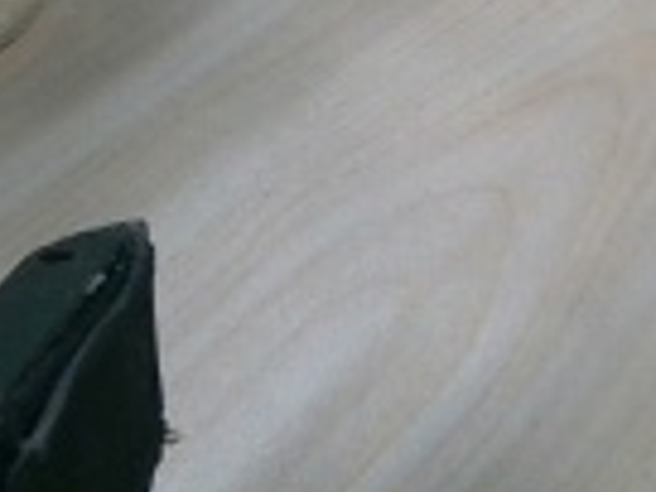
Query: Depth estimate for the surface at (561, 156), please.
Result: It's about 160 mm away.
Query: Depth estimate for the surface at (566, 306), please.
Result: It's about 146 mm away.
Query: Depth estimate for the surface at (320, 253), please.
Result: It's about 147 mm away.
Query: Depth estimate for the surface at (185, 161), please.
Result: It's about 154 mm away.
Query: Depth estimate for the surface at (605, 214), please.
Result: It's about 154 mm away.
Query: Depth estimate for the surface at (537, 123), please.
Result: It's about 163 mm away.
